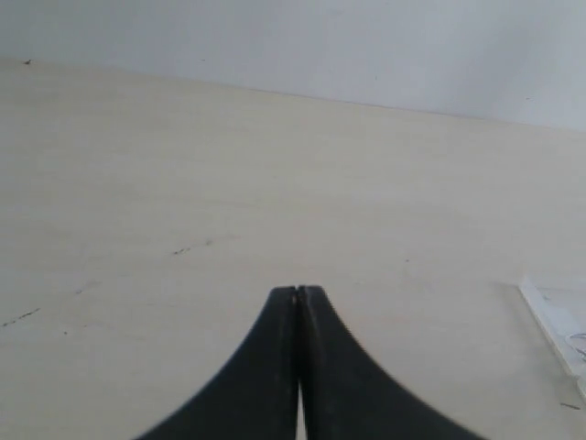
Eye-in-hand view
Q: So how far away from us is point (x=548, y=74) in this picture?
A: about 67.9 centimeters
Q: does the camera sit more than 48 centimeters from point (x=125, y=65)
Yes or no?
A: yes
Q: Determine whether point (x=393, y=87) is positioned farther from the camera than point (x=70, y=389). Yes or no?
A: yes
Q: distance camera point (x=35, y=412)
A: about 24.4 centimeters
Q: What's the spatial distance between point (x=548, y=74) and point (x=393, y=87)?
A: about 23.2 centimeters
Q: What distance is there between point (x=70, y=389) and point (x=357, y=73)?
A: about 53.9 centimeters
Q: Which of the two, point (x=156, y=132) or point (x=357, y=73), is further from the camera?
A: point (x=357, y=73)
